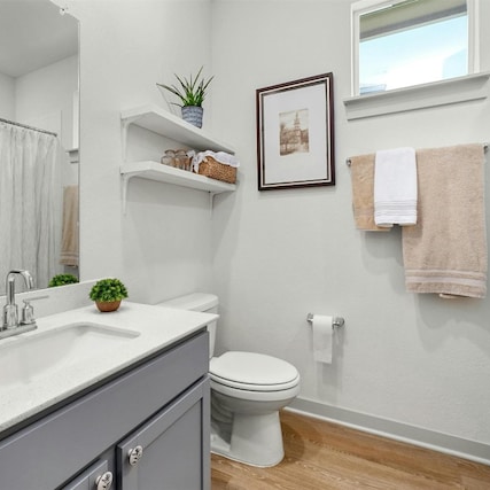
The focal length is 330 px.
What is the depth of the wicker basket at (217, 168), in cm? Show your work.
Edges: (198, 164), (237, 178)
Physical size ~ 23.5 cm
Apparent size = sqrt((237 - 198)**2 + (178 - 164)**2) = 41 px
Depth = focal length * physical size / apparent size = 330 * 23.5 / 41 = 189.1 cm
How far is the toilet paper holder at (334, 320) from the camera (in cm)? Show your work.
Edges: (306, 318), (344, 323)
Physical size ~ 21.8 cm
Apparent size = sqrt((344 - 306)**2 + (323 - 318)**2) = 38 px
Depth = focal length * physical size / apparent size = 330 * 21.8 / 38 = 189.3 cm
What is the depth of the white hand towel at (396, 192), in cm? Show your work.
Edges: (395, 148), (395, 225)
Physical size ~ 37.9 cm
Apparent size = 225 - 148 = 77 px
Depth = focal length * physical size / apparent size = 330 * 37.9 / 77 = 162.4 cm
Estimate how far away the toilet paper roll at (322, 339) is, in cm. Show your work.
Edges: (321, 314), (323, 363)
Physical size ~ 27.0 cm
Apparent size = sqrt((323 - 321)**2 + (363 - 314)**2) = 49 px
Depth = focal length * physical size / apparent size = 330 * 27.0 / 49 = 181.8 cm
